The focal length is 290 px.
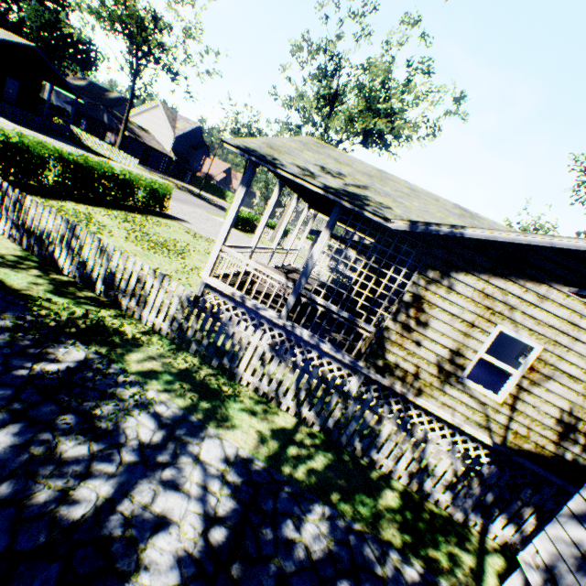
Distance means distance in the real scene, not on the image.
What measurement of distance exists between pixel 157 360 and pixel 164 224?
1292 cm

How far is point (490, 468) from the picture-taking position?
17.5 ft

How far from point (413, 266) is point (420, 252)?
1.61 feet

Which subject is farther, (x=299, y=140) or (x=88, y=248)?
(x=299, y=140)

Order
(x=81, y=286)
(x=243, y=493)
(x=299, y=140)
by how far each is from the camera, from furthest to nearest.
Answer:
(x=299, y=140)
(x=81, y=286)
(x=243, y=493)

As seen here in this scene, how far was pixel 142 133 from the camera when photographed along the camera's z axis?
161 ft

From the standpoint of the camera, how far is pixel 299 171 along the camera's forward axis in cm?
708

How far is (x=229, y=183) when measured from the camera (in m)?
77.1

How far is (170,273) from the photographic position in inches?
407

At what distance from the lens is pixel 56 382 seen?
13.9ft

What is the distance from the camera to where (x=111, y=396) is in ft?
14.6

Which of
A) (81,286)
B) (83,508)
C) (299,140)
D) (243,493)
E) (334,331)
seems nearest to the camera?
(83,508)

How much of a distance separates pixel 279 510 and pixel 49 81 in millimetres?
41324

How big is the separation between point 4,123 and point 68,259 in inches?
1065

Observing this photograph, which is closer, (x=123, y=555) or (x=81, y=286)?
(x=123, y=555)

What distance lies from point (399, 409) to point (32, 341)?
29.2 ft

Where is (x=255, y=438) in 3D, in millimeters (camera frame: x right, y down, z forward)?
(-645, 2523, 5094)

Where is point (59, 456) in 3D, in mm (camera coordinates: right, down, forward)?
(-2709, 1900, 3406)

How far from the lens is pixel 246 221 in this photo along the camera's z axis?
104ft

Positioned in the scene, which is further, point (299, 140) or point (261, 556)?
point (299, 140)

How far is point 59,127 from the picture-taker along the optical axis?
102ft

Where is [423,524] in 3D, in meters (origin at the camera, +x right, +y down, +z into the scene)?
(2.26, 4.00, 5.07)

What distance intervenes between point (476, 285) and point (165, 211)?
61.2ft
